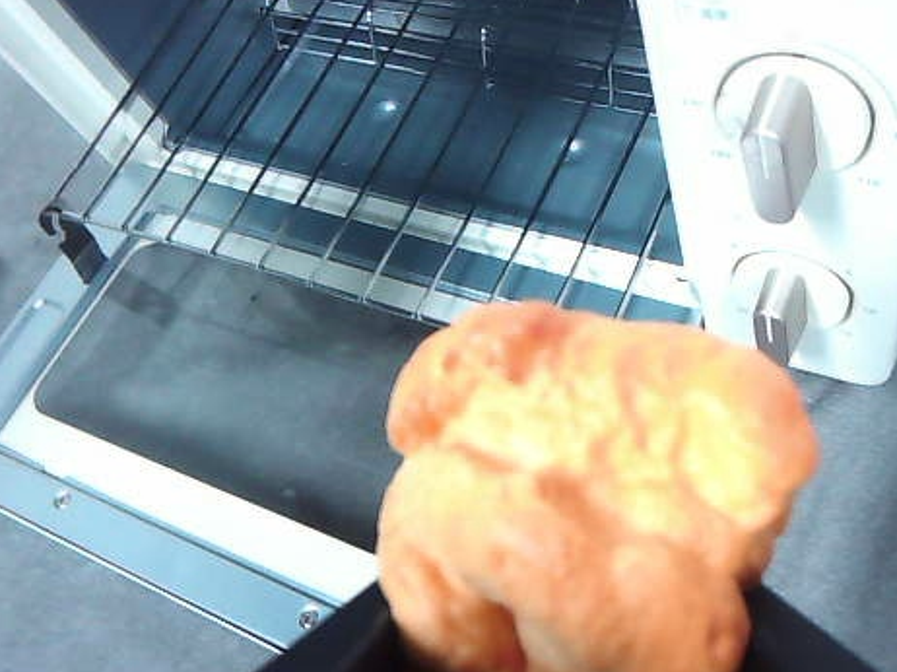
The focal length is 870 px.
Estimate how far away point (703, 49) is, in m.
0.194
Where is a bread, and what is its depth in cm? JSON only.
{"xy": [589, 498], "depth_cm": 9.4}
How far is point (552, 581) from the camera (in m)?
0.089
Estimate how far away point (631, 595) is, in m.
0.089
